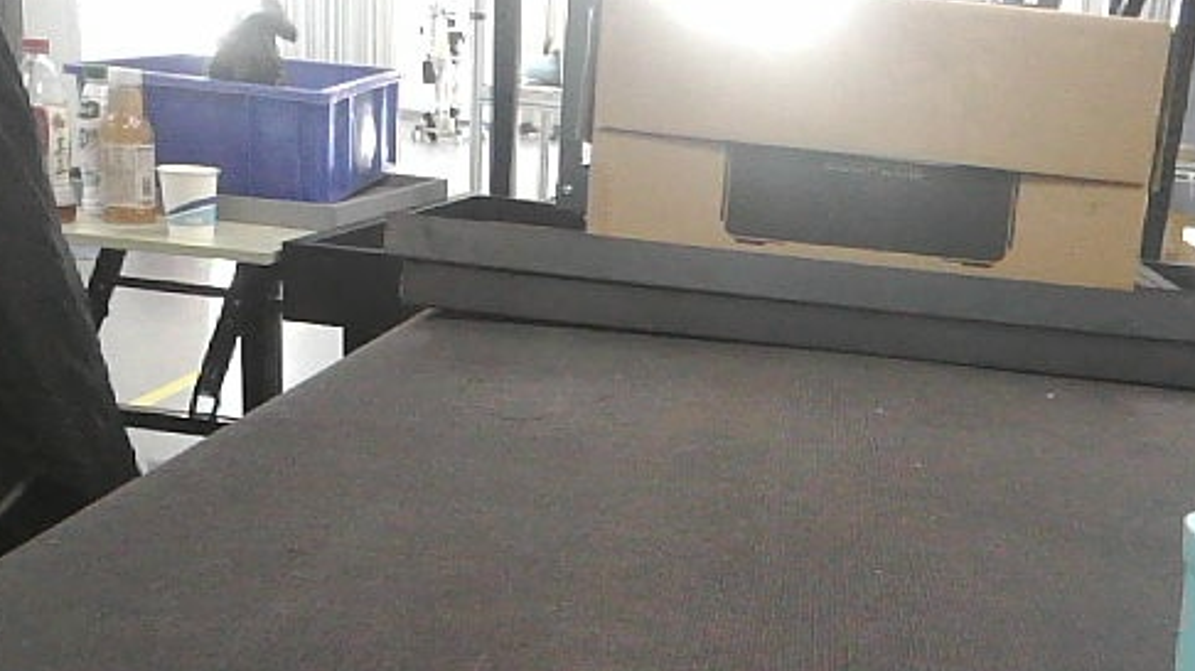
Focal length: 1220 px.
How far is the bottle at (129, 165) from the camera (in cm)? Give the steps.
True span ≈ 20.9 cm
Edges: (129, 70), (129, 222)
Apparent span = 222 - 70 = 152 px
Distance = focal length × true span / apparent span = 1220 × 20.9 / 152 = 167.8 cm
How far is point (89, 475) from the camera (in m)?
1.00
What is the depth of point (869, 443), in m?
0.80
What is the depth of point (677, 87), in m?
1.09
